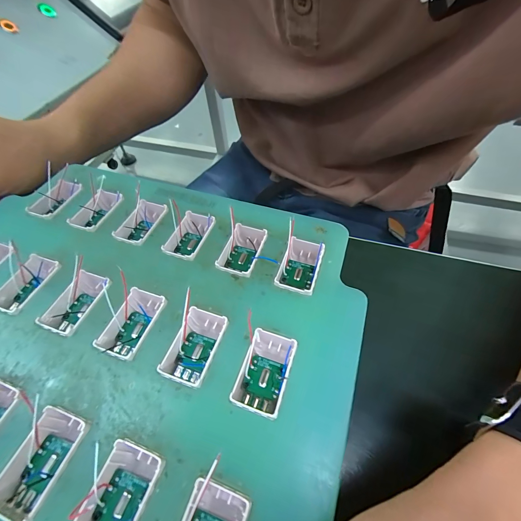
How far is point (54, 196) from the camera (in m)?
0.173
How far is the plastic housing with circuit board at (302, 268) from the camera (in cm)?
14.7
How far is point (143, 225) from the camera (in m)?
0.162
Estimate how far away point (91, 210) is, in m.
0.167
